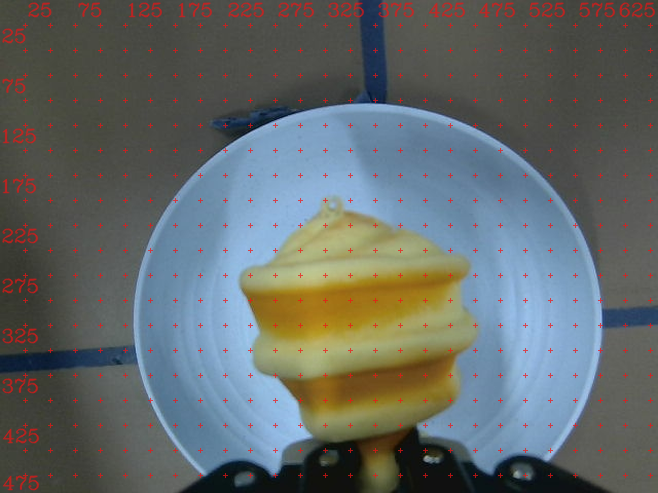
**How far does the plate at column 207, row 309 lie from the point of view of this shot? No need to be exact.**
roughly 228 mm

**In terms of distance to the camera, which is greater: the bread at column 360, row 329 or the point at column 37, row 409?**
the point at column 37, row 409

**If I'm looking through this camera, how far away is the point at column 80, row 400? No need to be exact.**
roughly 251 mm

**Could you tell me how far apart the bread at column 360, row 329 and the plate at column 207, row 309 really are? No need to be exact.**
roughly 144 mm

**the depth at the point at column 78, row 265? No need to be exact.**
roughly 234 mm

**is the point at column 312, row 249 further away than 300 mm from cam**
no

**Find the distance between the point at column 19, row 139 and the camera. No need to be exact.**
roughly 222 mm

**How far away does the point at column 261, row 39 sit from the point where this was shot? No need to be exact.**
roughly 208 mm

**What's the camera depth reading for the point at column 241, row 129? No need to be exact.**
roughly 217 mm

